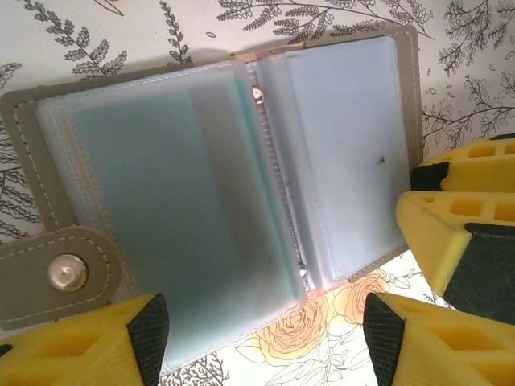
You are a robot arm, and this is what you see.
How far are the gripper fingertips from the teal credit card seen at (160, 202)? Give it in mm. -> The fingertips are 46 mm from the teal credit card seen at (160, 202).
Left or right: which way must the jaws travel to line up with the metal snap button seen at (57, 273)? -> The answer is left.
